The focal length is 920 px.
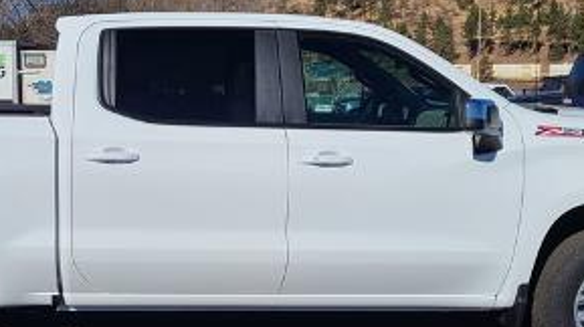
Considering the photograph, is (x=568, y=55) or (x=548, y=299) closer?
(x=548, y=299)

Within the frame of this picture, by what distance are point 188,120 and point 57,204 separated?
2.58ft

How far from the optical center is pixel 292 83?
479cm

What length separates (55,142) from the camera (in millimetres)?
4471

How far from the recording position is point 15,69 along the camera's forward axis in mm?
20364

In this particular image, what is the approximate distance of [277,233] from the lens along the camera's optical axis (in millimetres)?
4653

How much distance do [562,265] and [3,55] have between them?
17.5 meters

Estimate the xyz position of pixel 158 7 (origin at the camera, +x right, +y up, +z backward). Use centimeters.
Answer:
(-546, 639, -3761)

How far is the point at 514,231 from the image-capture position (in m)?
4.87

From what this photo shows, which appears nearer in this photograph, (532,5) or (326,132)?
(326,132)

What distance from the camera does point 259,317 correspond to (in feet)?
20.1

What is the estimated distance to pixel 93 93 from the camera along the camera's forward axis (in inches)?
182

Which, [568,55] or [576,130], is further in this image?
[568,55]

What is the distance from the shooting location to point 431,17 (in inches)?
1911

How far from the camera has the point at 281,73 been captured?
4800 mm

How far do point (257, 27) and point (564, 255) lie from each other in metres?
2.01

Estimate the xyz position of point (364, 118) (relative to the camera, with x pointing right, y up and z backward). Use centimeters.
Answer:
(37, 24, -489)

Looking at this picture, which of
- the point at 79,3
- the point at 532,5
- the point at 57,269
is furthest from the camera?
the point at 532,5

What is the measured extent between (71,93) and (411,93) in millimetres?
1780

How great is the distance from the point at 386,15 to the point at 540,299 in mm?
45012

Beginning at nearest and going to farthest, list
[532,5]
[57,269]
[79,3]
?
[57,269], [79,3], [532,5]

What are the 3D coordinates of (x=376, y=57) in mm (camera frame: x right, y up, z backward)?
(447, 564, -5022)

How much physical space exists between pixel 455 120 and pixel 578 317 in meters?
1.24
